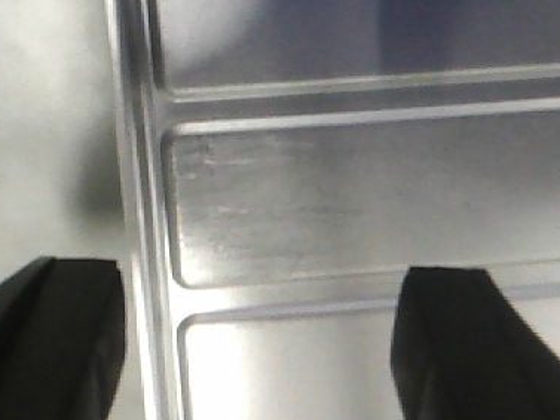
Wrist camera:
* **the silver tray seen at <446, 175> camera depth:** 6.5 inches
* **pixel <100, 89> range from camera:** 6.2 inches
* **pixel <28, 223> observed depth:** 6.4 inches
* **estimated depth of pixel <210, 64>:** 6.1 inches
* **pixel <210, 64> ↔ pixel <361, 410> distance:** 3.5 inches
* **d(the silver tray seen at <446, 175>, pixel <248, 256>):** 1.9 inches
